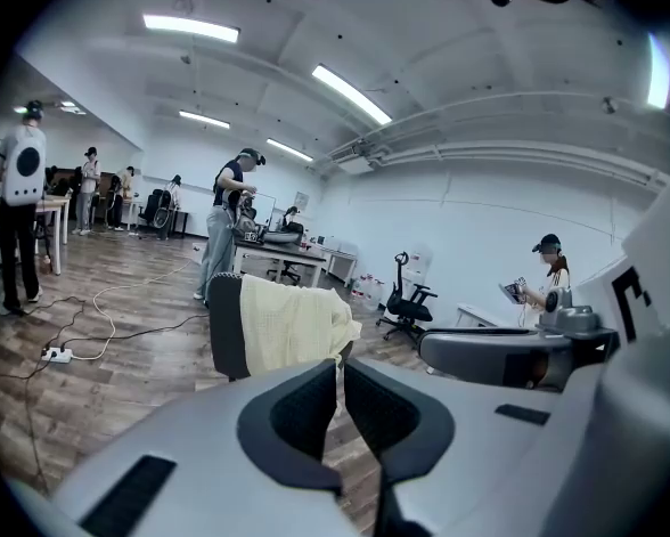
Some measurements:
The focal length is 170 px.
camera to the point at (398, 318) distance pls 2.29 m
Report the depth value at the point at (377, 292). 2.81 m
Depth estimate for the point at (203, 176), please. 3.66 m
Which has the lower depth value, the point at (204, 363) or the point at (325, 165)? the point at (204, 363)
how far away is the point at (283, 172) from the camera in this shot 4.79 m
